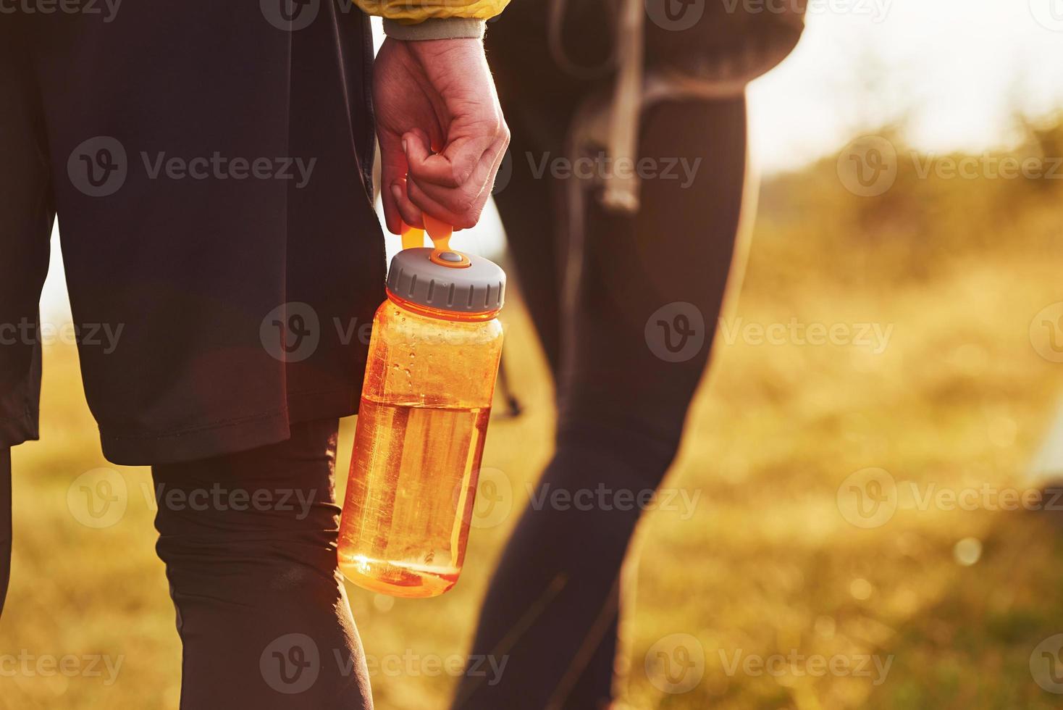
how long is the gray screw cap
69 mm
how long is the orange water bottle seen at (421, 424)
214 mm
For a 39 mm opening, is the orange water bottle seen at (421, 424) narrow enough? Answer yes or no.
no
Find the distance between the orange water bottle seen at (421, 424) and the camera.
978 mm
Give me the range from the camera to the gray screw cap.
903 mm
